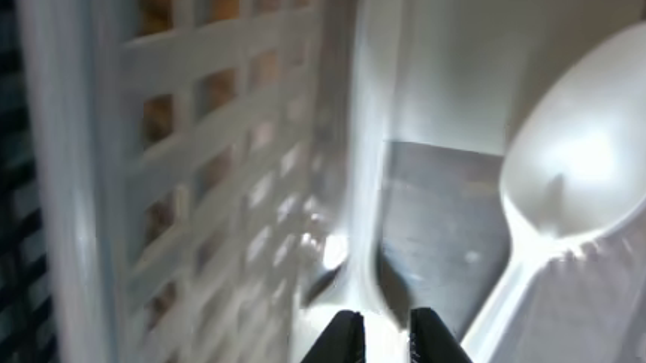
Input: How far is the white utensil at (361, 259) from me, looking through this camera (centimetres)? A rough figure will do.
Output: Approx. 15cm
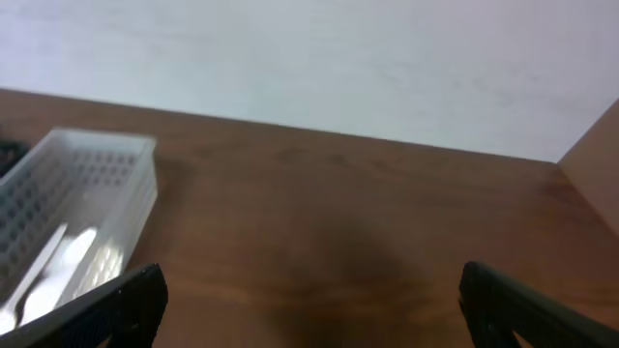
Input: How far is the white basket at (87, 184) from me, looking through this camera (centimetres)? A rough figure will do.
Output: Approx. 42cm
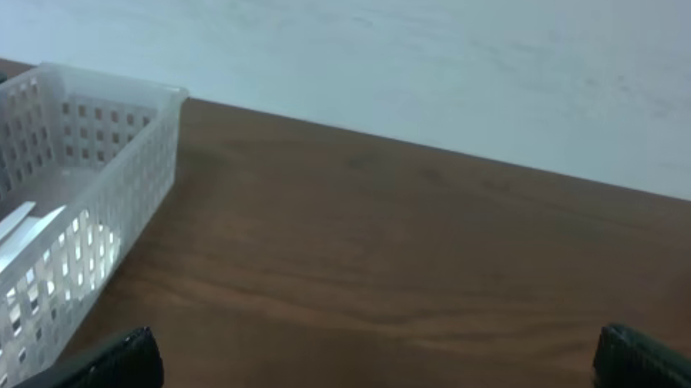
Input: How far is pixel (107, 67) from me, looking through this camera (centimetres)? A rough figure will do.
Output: Approx. 61cm
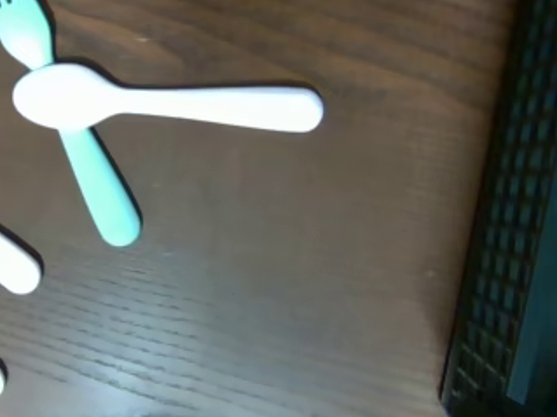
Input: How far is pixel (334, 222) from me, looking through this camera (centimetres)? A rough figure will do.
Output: Approx. 31cm
